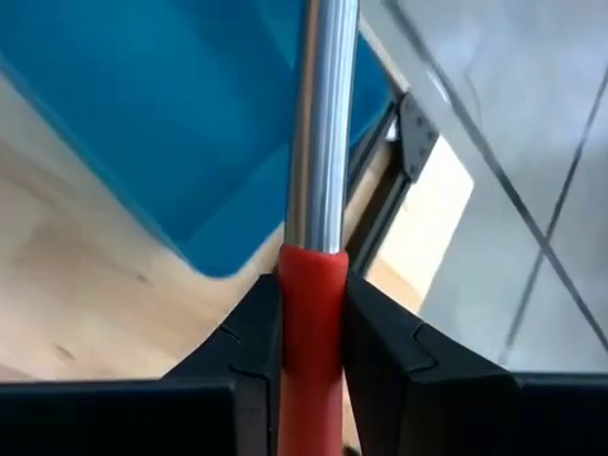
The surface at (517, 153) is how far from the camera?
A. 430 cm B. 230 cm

B

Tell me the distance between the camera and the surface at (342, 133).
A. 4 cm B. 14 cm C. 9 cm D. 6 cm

C

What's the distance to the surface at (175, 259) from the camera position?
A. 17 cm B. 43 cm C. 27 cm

C

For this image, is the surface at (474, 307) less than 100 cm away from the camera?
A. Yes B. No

B

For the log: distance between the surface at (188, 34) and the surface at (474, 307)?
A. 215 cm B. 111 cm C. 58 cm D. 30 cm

A

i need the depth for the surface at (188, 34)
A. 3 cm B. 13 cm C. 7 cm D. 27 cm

D

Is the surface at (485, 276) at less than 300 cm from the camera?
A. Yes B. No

A

